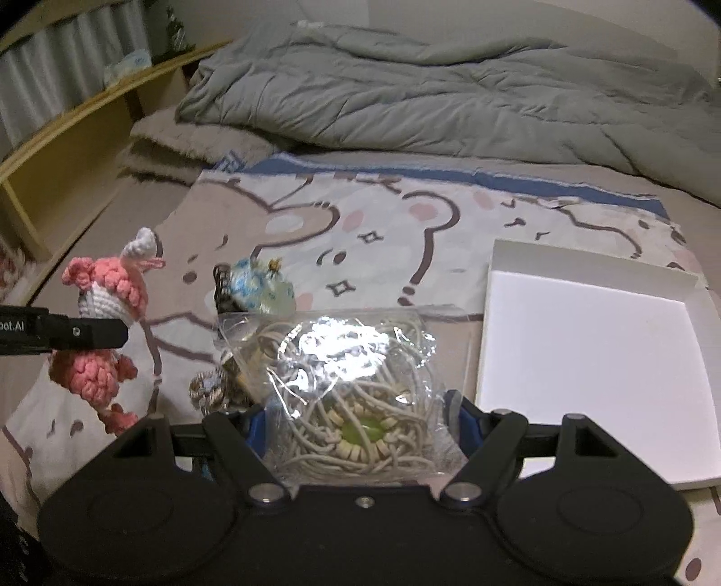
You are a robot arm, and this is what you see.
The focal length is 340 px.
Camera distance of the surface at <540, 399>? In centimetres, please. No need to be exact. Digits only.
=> 28
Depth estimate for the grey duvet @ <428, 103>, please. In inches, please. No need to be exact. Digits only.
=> 25
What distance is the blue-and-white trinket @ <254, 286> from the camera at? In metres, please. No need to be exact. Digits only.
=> 0.33
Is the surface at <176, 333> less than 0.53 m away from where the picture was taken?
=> yes
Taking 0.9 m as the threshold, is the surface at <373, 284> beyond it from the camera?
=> no
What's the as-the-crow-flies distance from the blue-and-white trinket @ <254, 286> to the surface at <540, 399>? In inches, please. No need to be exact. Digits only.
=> 12
